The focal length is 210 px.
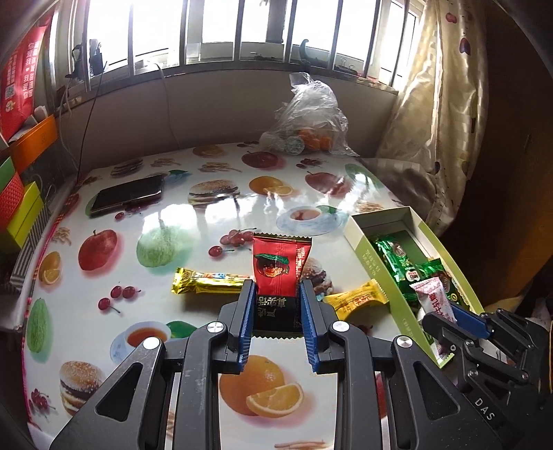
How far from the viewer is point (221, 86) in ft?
1.438

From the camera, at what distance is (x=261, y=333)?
108 millimetres

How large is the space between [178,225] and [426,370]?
32.7 centimetres

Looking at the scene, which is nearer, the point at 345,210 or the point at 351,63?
the point at 345,210

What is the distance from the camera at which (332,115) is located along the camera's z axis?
1.365 ft

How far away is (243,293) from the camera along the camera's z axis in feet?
0.345

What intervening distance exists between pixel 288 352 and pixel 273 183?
11.74 inches

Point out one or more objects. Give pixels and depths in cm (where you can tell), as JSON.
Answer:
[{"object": "gold bar", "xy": [207, 282], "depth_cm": 21.7}, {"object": "yellow packet", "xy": [359, 300], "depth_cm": 21.9}, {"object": "dark phone", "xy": [128, 194], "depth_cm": 33.0}, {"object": "box", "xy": [377, 273], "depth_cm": 24.9}, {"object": "curtain", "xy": [432, 104]}]

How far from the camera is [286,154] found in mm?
492

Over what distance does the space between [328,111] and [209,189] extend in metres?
0.309

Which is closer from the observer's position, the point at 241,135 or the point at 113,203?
the point at 113,203

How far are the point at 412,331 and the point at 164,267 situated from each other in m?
0.317

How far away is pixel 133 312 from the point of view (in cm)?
19.8

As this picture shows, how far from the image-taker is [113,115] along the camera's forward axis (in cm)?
36.4

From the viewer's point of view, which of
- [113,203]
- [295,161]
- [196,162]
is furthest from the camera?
[295,161]

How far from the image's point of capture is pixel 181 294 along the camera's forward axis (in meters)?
0.226

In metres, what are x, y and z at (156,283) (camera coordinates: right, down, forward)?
(-0.148, 0.063, 0.230)

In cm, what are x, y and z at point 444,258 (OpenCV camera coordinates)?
(27.8, 4.3, 26.4)
